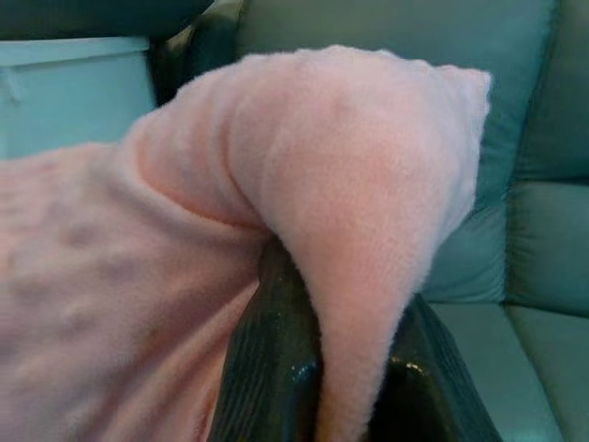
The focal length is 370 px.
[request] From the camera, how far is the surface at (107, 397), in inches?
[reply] 3.7 inches
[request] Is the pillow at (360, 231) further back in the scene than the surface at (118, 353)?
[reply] no
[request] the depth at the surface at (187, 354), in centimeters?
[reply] 9.4 centimeters
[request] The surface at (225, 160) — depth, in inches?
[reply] 3.6 inches
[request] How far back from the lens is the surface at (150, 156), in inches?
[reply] 4.3 inches
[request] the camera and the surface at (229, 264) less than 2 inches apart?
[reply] no
